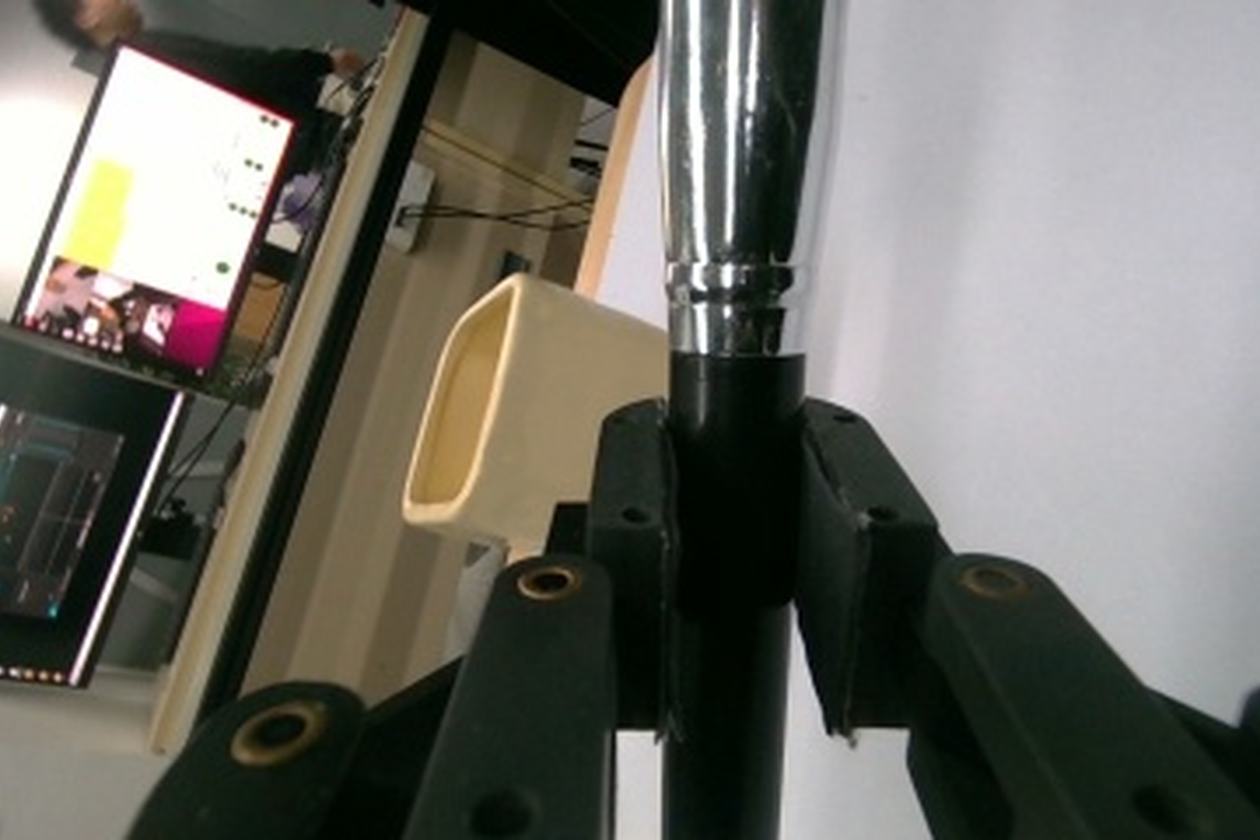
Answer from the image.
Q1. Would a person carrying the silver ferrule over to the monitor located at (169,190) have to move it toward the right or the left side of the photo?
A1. left

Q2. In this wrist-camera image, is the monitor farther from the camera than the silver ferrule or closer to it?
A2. farther

